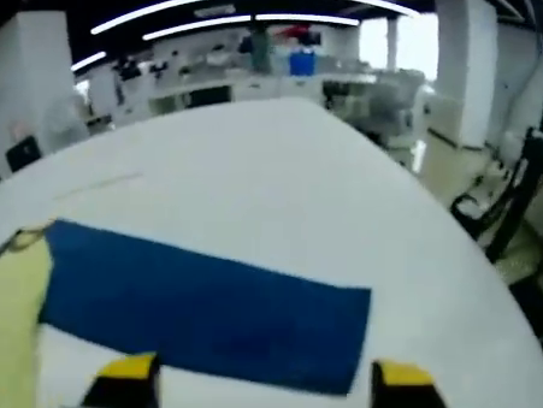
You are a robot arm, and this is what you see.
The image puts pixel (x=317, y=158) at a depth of 0.418 meters.
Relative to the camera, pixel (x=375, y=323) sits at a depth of 0.162 meters.
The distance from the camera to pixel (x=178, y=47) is 5.136 meters.
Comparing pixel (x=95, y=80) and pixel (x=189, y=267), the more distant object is pixel (x=95, y=80).
